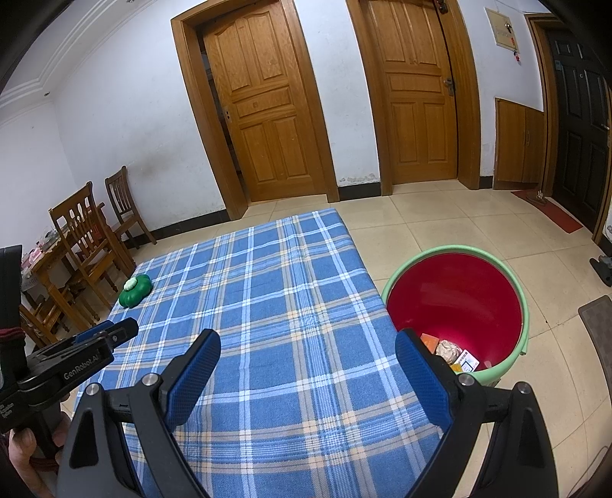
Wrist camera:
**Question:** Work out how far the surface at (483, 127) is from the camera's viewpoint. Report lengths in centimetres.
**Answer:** About 130.0 cm from the camera.

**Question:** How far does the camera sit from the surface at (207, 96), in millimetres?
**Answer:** It's roughly 1448 mm from the lens.

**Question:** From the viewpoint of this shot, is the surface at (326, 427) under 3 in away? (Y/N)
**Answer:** N

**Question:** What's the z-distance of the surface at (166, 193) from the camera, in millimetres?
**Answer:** It's roughly 1882 mm from the lens.

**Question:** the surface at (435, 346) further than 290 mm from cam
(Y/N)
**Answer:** Y

